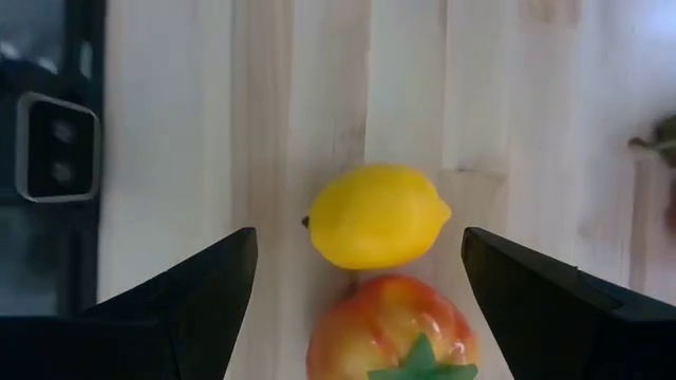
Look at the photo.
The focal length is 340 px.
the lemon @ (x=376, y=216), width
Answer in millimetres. 62 millimetres
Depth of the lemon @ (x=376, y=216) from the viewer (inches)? 5.9 inches
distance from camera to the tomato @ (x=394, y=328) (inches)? 5.6 inches
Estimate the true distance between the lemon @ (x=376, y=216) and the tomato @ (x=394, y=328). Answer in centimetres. 4.7 centimetres
